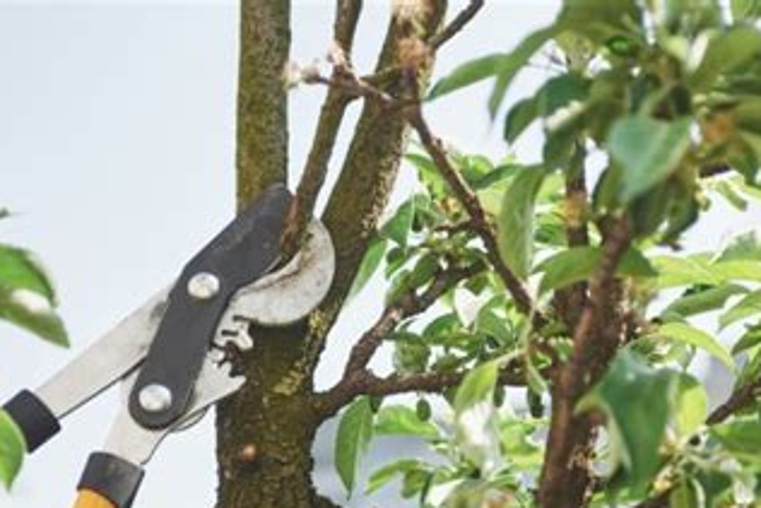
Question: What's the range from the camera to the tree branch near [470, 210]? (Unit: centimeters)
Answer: 166.5 cm

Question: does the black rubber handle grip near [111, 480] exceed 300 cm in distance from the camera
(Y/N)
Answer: N

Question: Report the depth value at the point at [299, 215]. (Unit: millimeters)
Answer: 1791 mm

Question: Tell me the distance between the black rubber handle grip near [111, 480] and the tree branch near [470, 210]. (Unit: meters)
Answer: 0.276 m

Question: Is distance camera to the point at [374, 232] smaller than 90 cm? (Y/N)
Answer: N

